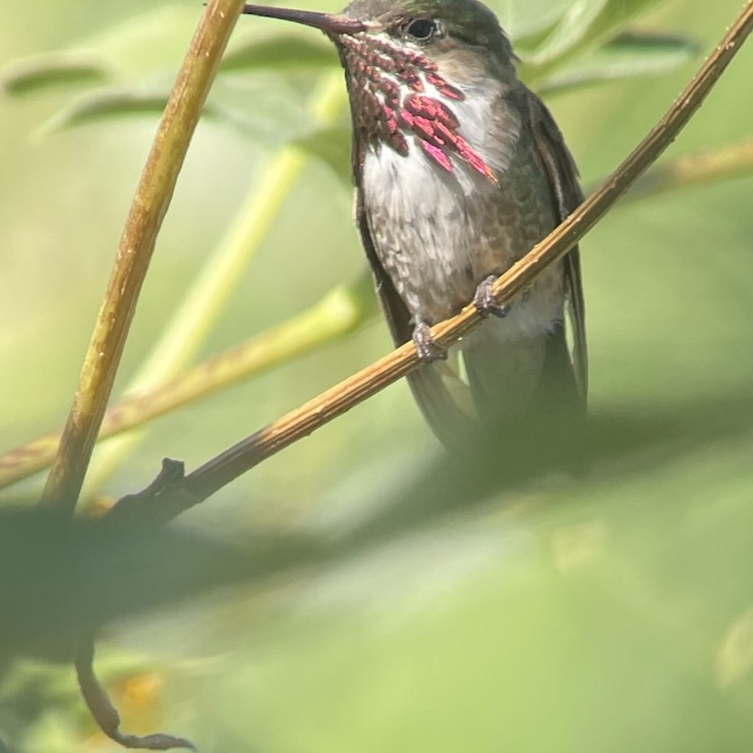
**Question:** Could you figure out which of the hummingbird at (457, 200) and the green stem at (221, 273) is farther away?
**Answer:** the hummingbird

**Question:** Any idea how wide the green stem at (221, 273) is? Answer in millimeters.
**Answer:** 5 mm

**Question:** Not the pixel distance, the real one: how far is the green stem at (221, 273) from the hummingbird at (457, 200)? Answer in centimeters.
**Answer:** 7.9 cm

